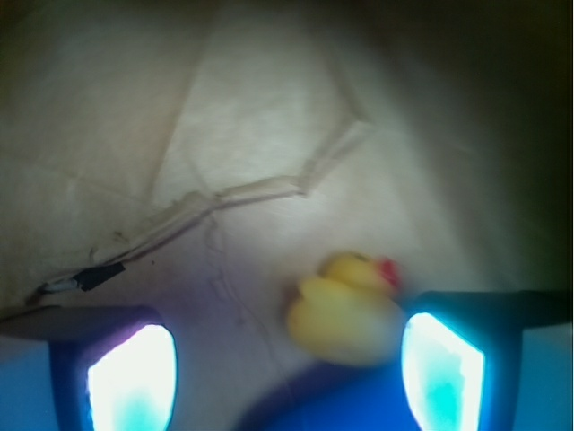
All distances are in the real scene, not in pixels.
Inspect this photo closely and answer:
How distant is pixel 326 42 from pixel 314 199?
5.1 cm

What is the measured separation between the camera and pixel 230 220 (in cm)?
8.9

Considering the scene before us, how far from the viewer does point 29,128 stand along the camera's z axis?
8.3 cm

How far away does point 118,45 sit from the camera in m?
0.087

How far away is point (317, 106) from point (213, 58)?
35mm

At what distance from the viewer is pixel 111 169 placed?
0.279ft

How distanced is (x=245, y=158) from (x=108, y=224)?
0.045 metres

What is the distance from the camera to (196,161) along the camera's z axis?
0.088 metres

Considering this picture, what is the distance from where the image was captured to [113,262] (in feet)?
0.276

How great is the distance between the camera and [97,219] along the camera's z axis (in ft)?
0.275

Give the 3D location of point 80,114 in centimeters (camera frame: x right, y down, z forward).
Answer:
(-5.7, -3.1, 8.5)

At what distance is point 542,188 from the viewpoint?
0.081 m

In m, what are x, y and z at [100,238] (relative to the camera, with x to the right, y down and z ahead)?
(-0.050, 0.005, 0.084)

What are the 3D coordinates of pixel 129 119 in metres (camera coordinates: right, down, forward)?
(-0.043, -0.030, 0.086)

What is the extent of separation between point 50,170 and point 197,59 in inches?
2.16

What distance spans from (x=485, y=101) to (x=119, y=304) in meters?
0.122

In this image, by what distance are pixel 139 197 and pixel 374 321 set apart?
7.4cm

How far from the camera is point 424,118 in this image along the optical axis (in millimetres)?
91
